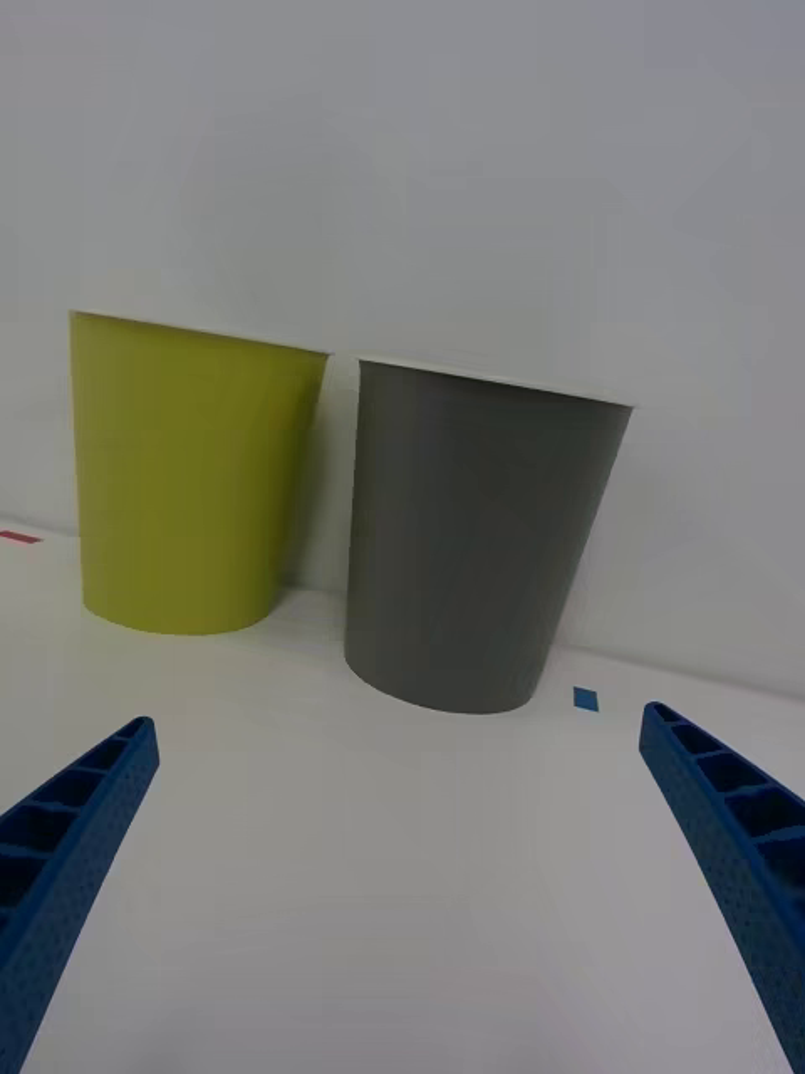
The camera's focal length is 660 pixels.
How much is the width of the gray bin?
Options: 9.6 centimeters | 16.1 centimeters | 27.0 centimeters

16.1 centimeters

